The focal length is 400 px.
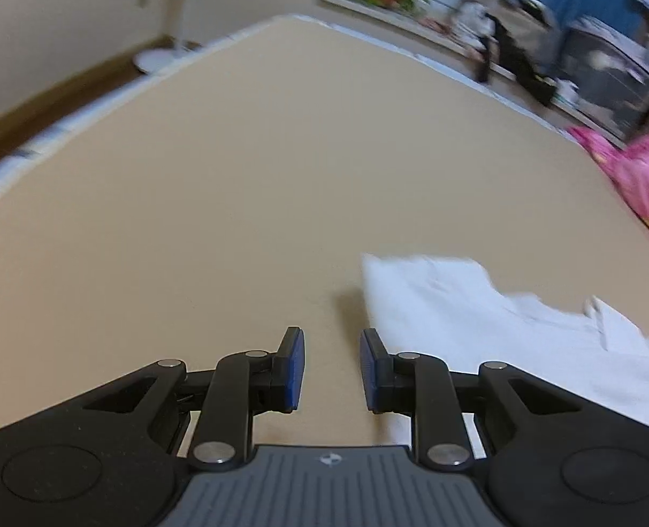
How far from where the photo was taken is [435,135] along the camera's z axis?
2.326 feet

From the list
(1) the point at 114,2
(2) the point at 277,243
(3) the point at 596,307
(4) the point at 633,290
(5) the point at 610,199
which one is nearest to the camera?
(2) the point at 277,243

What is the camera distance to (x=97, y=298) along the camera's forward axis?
26.1 centimetres

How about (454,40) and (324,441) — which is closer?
(324,441)

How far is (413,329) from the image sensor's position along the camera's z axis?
0.985 ft

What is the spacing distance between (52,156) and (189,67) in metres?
0.350

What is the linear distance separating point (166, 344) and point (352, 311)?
0.508 feet

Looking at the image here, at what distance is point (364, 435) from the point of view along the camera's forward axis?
255 mm

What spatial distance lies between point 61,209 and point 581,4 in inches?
110.62

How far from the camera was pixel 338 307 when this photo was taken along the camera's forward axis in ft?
1.095

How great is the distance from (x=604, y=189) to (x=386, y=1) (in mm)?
1523

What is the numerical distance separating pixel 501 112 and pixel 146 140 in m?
1.059

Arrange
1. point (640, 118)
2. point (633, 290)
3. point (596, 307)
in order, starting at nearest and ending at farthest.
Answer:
point (596, 307) → point (633, 290) → point (640, 118)

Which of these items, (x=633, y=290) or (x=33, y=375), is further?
(x=633, y=290)

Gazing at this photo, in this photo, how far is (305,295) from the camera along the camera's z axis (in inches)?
13.08

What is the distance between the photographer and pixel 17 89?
1.017 metres

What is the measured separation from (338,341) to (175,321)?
125 mm

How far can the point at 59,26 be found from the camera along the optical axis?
1044mm

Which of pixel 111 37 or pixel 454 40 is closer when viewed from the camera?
pixel 111 37

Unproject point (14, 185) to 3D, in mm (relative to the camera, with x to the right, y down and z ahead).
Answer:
(-308, -72, 302)

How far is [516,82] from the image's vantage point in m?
1.674

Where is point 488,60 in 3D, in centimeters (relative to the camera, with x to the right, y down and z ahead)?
(78.4, -96.2, 161.5)

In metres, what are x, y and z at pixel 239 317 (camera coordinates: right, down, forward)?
(-0.064, 0.041, 0.296)
